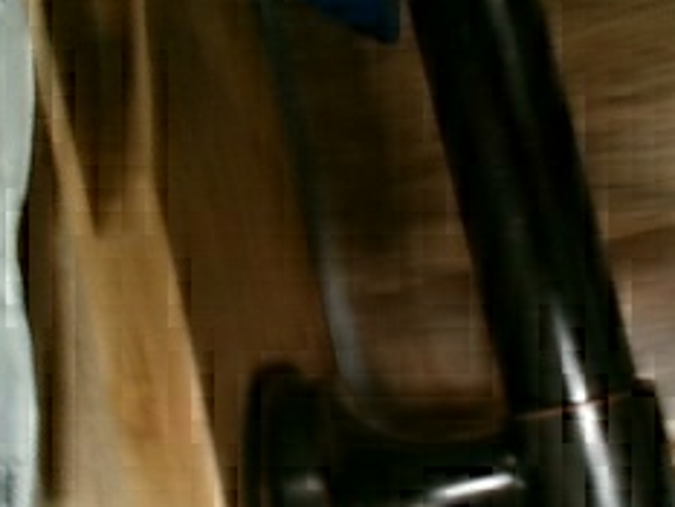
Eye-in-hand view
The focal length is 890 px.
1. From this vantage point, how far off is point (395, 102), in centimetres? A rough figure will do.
22 centimetres
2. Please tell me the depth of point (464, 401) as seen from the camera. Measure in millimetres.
209 millimetres
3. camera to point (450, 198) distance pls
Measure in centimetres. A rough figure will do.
21 centimetres
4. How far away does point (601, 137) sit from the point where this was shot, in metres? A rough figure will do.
0.20 metres
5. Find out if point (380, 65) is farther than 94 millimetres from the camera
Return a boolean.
True
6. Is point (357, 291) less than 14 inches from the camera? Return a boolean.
True
